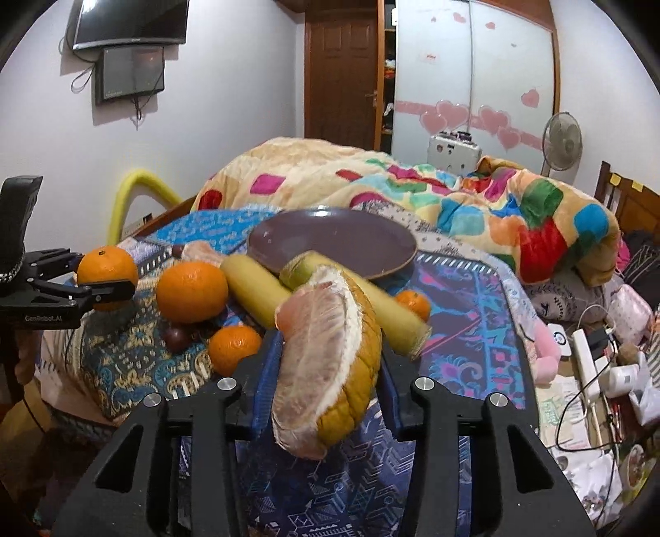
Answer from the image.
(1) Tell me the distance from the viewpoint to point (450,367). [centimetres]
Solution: 16.2 centimetres
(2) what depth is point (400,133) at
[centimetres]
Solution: 176.4 centimetres
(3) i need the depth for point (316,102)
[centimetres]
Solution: 232.5 centimetres
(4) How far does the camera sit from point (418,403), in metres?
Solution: 0.068 metres
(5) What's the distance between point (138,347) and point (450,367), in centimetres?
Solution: 24.6 centimetres
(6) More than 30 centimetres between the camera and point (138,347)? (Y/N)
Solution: N
